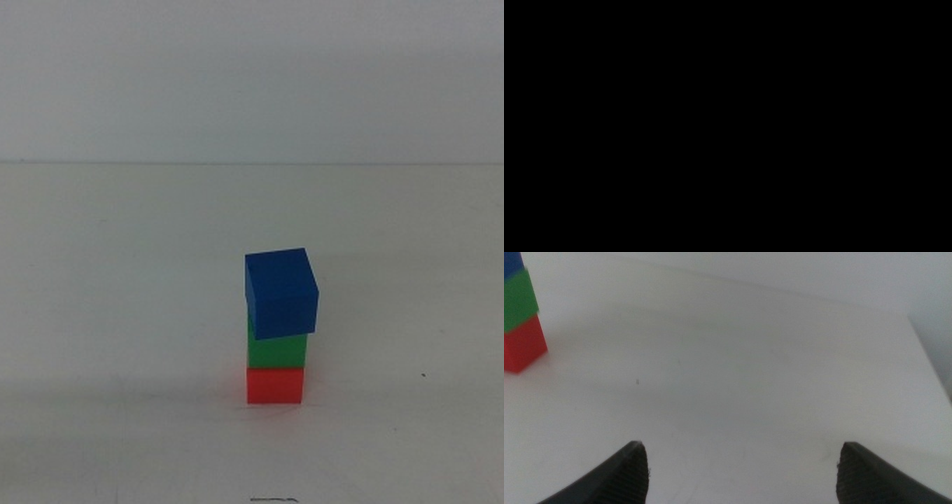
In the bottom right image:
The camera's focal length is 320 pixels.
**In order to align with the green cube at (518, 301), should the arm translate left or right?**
It's left for the green cube at (518, 301).

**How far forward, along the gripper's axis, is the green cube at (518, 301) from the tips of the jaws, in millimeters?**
Looks like 223 millimeters.

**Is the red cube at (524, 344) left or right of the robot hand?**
Pretty sure it's left.

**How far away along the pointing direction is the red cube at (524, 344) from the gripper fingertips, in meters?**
Estimated 0.232 meters.

